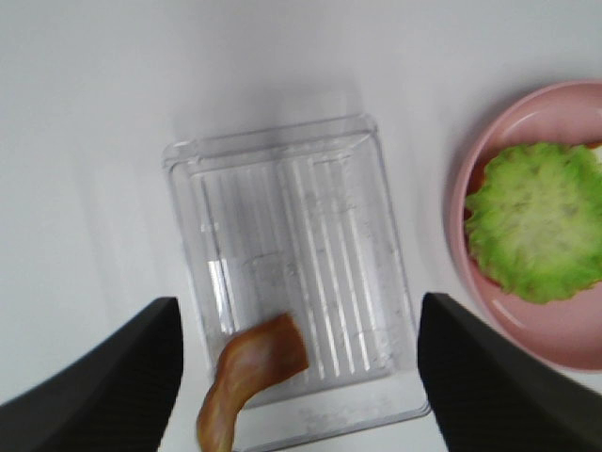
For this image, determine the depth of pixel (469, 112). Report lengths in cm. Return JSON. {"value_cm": 35.0}
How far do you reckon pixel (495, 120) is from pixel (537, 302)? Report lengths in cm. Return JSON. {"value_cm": 13.1}
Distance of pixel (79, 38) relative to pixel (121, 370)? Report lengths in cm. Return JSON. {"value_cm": 29.2}
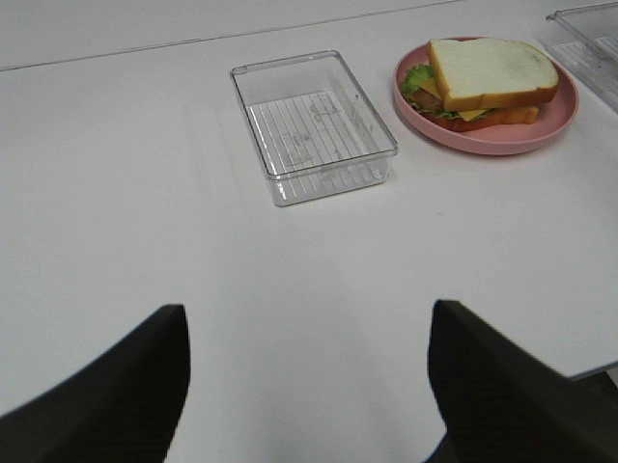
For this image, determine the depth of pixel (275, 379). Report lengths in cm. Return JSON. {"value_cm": 36.3}
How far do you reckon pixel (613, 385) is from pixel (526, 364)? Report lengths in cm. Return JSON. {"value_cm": 36.2}
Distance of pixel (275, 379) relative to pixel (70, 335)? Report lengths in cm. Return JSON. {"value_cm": 17.2}
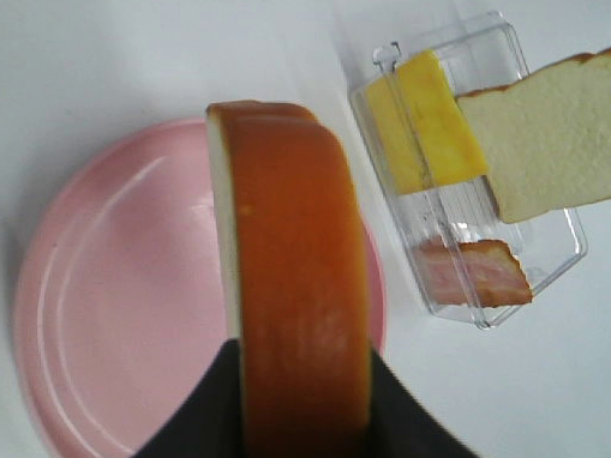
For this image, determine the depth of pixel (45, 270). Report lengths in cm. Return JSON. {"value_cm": 27.2}
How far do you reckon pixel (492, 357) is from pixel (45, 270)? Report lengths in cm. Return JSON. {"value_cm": 33.8}
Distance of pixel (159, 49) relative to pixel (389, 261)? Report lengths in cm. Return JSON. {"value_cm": 20.6}
